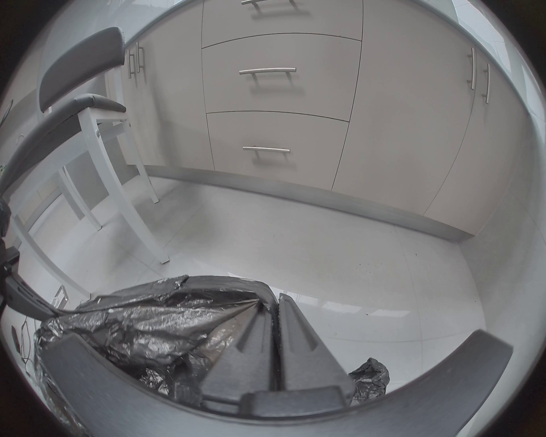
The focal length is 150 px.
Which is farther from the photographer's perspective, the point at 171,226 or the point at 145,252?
the point at 171,226

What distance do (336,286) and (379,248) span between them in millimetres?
232

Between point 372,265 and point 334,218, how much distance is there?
0.715ft

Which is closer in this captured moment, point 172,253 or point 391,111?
point 391,111

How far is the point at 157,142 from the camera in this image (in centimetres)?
53.7

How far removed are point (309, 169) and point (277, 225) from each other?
8.40 inches

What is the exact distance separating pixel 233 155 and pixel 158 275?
1.492 ft

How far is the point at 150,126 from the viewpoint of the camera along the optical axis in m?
0.484

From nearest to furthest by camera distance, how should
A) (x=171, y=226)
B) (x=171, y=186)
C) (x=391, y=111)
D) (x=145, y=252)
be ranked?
(x=391, y=111) → (x=145, y=252) → (x=171, y=226) → (x=171, y=186)

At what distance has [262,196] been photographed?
626mm

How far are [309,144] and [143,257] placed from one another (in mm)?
625

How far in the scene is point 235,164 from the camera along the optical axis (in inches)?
20.25

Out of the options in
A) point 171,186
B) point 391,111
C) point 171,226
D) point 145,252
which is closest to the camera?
point 391,111

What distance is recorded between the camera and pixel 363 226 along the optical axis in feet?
1.671

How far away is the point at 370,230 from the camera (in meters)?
0.493

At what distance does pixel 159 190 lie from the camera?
2.150 ft

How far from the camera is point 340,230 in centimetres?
49.4

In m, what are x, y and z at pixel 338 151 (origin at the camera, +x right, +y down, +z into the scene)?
(0.189, -0.193, 0.380)

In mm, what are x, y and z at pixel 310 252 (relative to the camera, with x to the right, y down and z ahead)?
(113, 100, 422)

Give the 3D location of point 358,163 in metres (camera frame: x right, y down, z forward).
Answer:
(0.252, -0.163, 0.380)

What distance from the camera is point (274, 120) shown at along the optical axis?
0.377 metres

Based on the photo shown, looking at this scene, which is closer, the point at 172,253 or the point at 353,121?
the point at 353,121

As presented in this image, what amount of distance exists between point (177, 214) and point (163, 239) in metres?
0.130
